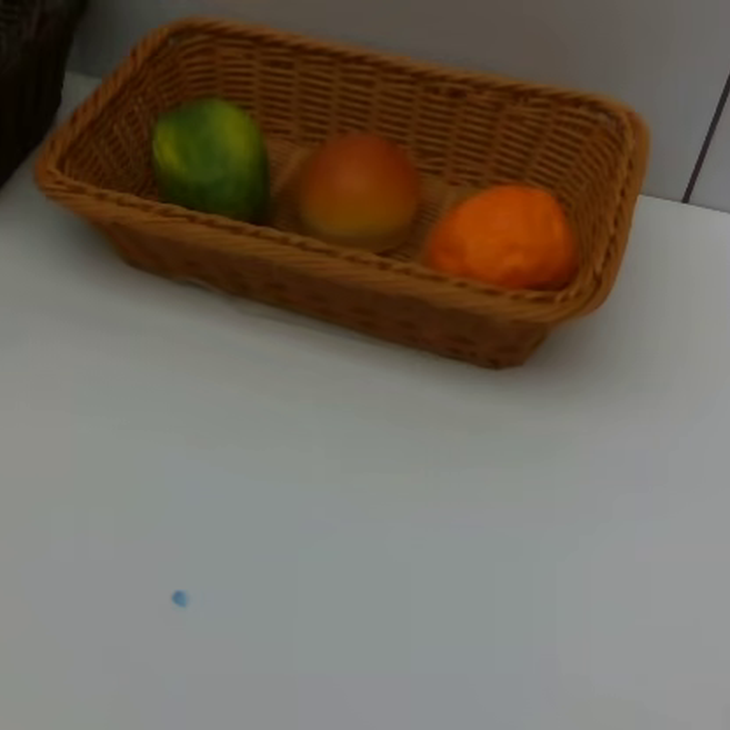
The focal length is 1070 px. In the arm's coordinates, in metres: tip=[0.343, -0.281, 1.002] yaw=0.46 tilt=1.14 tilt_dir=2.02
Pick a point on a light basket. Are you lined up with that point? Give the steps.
Light basket: pixel (334, 292)
Where the gripper would land if it went straight down: below the image
Error right in the image: about 0.033 m
Error up in the image: about 0.336 m
Image right, in the arm's axes = (cos(yaw), sin(yaw)) = (cos(0.46), sin(0.46)) = (0.896, 0.444)
Image up, in the arm's axes = (-sin(yaw), cos(yaw)) = (-0.444, 0.896)
Move = error right * image right + error up * image up = 0.033 * (0.896, 0.444) + 0.336 * (-0.444, 0.896) = (-0.120, 0.316) m
Target = tip + move = (0.343, -0.281) + (-0.120, 0.316) = (0.223, 0.035) m
Length of the move = sqrt((-0.120)^2 + 0.316^2) = 0.338 m
Lined up (within 0.02 m)? 0.338 >= 0.02, so no
